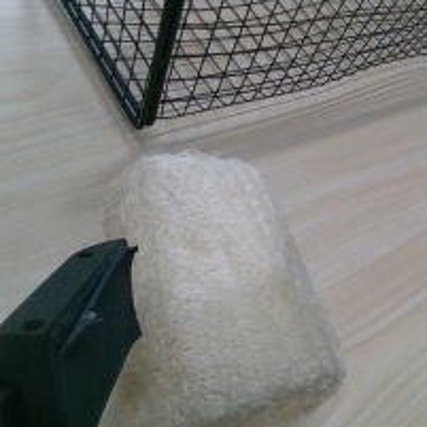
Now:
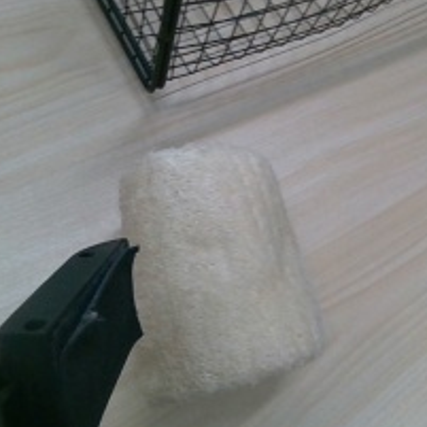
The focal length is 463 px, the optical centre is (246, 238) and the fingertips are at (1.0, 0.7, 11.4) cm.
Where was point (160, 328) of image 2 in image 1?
[151, 344]
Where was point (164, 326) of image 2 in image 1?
[156, 341]
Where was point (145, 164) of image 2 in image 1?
[137, 168]
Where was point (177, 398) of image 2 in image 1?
out of view
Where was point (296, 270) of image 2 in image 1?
[306, 287]
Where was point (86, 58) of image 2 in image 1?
[72, 99]
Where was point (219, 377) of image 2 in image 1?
[226, 398]
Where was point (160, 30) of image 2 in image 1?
[153, 56]
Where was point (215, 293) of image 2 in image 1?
[218, 301]
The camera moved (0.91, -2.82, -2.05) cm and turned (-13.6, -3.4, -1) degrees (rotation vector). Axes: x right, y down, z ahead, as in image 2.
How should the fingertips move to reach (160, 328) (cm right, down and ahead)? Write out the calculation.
In image 1: (151, 344)
Lens distortion: small
With the camera's turn undone = (151, 344) rotated by (13.6, 3.4, 1) degrees = (181, 230)
Shift in y = 230 − 328 = -98 px
Pixels from centre = 230 − 238 = -8 px
Depth = (focal length × move down − pixels from centre × move ahead) ÷ shift = (463 × (-2.82) − (-8) × (-2.05)) ÷ (-98) = (-1305.66 − 16.4) ÷ (-98) = -1322.06 ÷ (-98) = 13.5 cm
Right of the camera = (x − centre x) × depth ÷ focal length = (160 − 246) × 13.5 ÷ 463 = -2.5 cm
Down from the camera = (y − centre y) × depth ÷ focal length = (328 − 238) × 13.5 ÷ 463 = 2.6 cm
Offset = (right, down, depth) − fingertips = (-2.5, 2.6, 13.5) − (1.0, 0.7, 11.4) = (-3.5, 1.9, 2.1) cm
Between the fingers? no
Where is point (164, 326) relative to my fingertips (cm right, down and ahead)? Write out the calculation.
In image 1: (156, 341)
Lens distortion: small
With the camera's turn undone = (156, 341) rotated by (13.6, 3.4, 1) degrees = (185, 228)
Shift in y = 228 − 326 = -98 px
Pixels from centre = 228 − 238 = -10 px
Depth = (focal length × move down − pixels from centre × move ahead) ÷ shift = (463 × (-2.82) − (-10) × (-2.05)) ÷ (-98) = (-1305.66 − 20.5) ÷ (-98) = -1326.16 ÷ (-98) = 13.5 cm
Right of the camera = (x − centre x) × depth ÷ focal length = (164 − 246) × 13.5 ÷ 463 = -2.4 cm
Down from the camera = (y − centre y) × depth ÷ focal length = (326 − 238) × 13.5 ÷ 463 = 2.6 cm
Offset = (right, down, depth) − fingertips = (-2.4, 2.6, 13.5) − (1.0, 0.7, 11.4) = (-3.4, 1.9, 2.1) cm
Between the fingers? no
